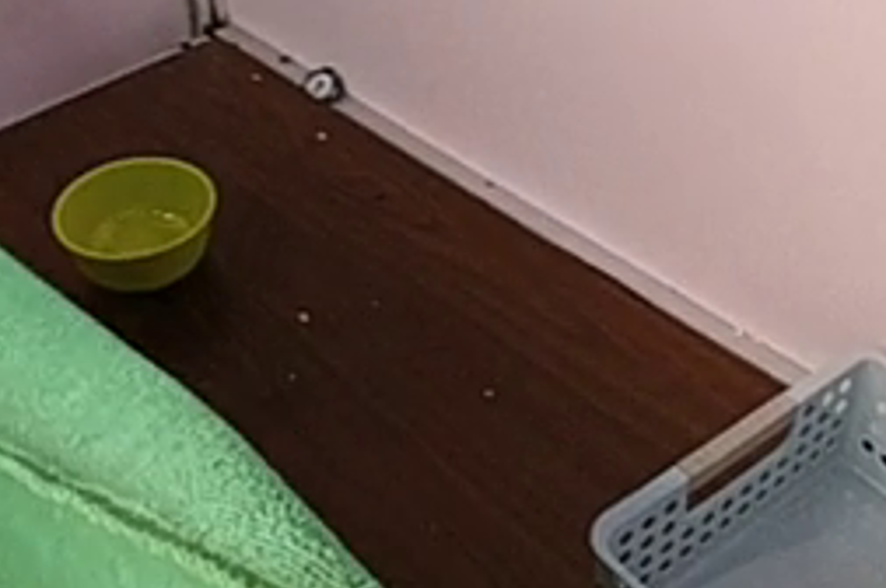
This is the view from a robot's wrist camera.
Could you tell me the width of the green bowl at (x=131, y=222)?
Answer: 0.108 metres
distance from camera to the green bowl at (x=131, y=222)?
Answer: 0.817 metres
